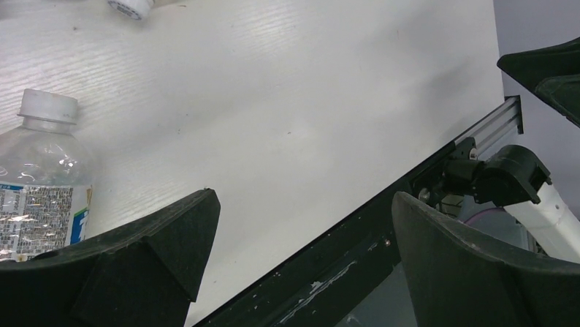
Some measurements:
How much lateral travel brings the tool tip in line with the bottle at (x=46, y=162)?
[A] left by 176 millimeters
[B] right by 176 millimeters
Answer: A
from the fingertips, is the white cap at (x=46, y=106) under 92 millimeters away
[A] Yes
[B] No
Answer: B
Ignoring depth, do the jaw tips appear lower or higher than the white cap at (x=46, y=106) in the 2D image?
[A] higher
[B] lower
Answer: B
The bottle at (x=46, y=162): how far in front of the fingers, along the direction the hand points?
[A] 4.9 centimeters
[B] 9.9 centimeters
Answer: A
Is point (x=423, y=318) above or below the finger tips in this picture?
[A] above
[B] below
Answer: B
